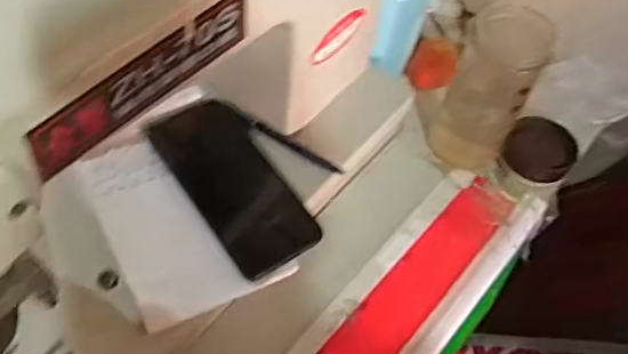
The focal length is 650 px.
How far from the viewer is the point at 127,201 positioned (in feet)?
1.69

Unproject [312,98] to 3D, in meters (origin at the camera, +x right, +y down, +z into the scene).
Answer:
(-0.004, -0.070, 0.585)

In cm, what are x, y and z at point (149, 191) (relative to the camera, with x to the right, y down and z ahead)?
(-13.8, 1.2, 52.4)

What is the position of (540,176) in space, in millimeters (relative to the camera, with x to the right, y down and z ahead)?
(204, -1, 632)

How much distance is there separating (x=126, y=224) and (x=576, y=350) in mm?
773

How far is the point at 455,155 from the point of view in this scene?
0.66 meters

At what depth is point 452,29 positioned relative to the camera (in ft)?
2.31

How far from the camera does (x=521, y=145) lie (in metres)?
0.64

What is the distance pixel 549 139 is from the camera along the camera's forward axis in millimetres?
637

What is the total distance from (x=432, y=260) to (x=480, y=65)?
170 millimetres

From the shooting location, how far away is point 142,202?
0.52m

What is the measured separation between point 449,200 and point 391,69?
0.14m

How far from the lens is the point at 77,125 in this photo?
13.19 inches

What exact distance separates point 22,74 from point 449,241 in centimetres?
40.2

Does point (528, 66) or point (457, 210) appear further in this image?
point (457, 210)

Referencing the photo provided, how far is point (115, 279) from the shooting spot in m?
0.49

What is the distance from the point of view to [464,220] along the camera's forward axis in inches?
23.76

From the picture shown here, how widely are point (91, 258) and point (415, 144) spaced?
13.06 inches

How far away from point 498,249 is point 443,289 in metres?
0.07
